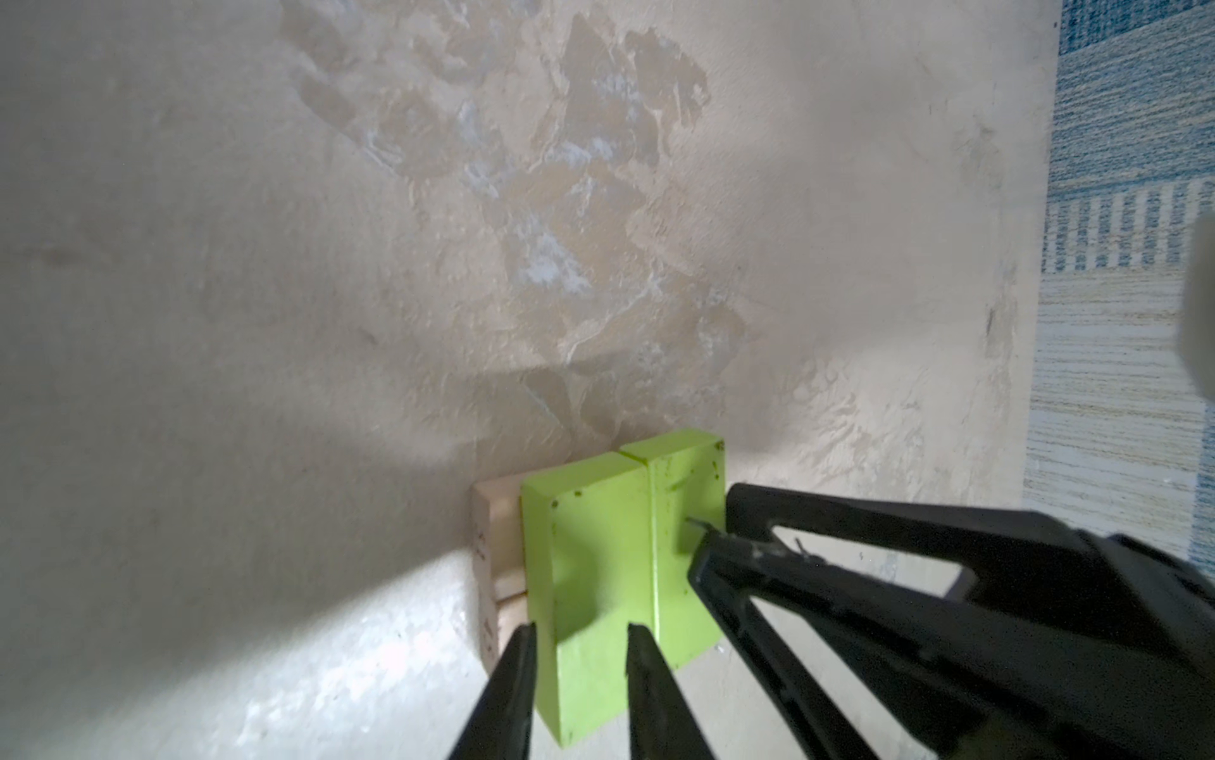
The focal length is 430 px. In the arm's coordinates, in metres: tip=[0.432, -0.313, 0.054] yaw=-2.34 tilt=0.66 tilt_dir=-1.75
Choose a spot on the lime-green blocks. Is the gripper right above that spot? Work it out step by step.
Lime-green blocks: at (592, 559)
Going straight down, the gripper lands at: (564, 597)
Offset right in the picture ≈ 0.007 m
Offset up in the picture ≈ 0.007 m
Picture right, in the arm's axes = (cos(yaw), sin(yaw)) = (cos(-2.34), sin(-2.34)) = (-0.696, -0.718)
Picture up, in the arm's axes = (-sin(yaw), cos(yaw)) = (0.718, -0.696)
Move = offset right * picture right + offset up * picture up = 0.007 * (-0.696, -0.718) + 0.007 * (0.718, -0.696) = (0.000, -0.010) m
New position = tip + move = (0.432, -0.313) + (0.000, -0.010) = (0.432, -0.323) m
Length of the move = sqrt(0.000^2 + (-0.010)^2) = 0.010 m
Lined up (within 0.02 m)? 0.010 < 0.02, so yes
